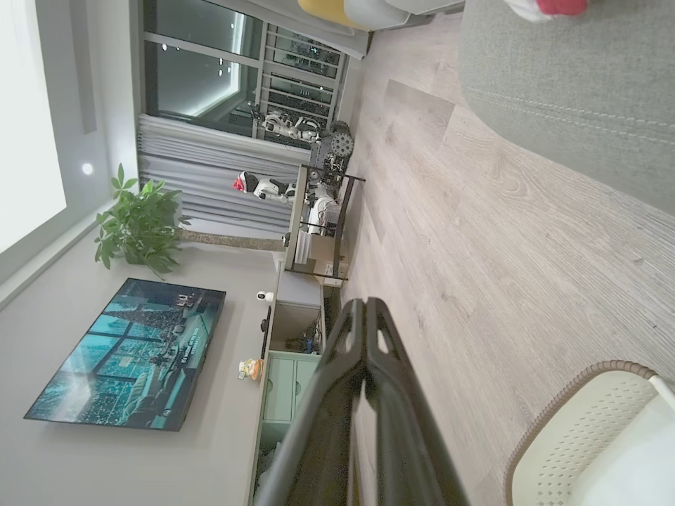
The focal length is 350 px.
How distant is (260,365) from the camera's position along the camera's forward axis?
2.264 metres

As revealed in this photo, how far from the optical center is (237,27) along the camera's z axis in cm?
355.1

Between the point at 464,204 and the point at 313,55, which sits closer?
the point at 464,204

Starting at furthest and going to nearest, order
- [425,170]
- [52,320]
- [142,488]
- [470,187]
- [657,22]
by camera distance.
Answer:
[52,320]
[142,488]
[425,170]
[470,187]
[657,22]

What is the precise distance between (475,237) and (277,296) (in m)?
1.749

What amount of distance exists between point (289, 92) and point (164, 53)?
1299 mm

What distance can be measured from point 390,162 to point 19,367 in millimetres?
2456

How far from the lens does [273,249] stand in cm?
323.2

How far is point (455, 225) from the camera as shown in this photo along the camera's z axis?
3.497 feet

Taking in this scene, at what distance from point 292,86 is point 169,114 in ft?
4.590

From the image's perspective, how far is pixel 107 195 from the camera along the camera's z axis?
401.5 cm

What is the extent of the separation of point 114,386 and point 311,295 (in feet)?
4.121

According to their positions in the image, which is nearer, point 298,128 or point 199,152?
point 298,128

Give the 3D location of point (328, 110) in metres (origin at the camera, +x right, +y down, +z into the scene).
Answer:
(-0.099, -1.543, 3.847)

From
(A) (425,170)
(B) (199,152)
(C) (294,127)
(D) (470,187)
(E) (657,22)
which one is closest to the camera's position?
(E) (657,22)

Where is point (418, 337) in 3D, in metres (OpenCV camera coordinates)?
(0.288, 0.302, 1.230)

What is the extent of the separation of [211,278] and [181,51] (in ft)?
7.944

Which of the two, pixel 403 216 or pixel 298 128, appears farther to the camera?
pixel 298 128

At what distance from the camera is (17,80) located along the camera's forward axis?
2.867 m

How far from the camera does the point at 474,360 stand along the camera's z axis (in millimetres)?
869

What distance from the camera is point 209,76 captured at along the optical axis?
149.18 inches

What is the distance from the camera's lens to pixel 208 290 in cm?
285.7

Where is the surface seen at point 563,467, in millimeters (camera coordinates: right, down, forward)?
(314, 299, 464)
